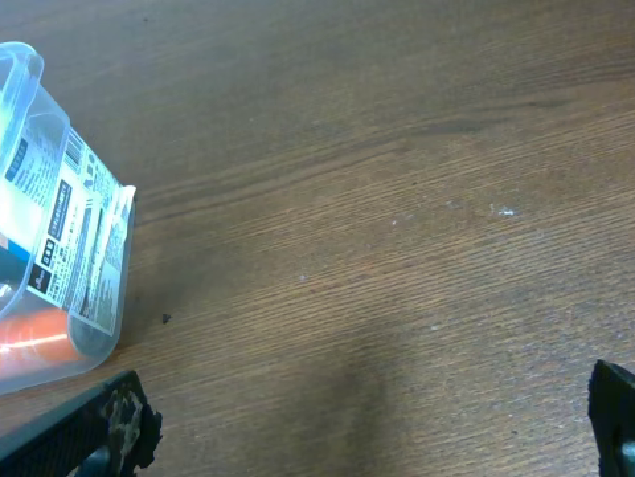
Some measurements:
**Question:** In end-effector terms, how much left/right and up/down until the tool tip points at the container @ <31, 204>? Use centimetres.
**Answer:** 13.0 to the left; 1.1 up

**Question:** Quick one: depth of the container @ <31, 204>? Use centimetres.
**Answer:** 17.4

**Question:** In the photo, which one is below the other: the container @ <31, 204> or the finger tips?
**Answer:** the finger tips

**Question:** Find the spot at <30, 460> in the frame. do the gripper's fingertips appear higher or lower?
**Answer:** higher

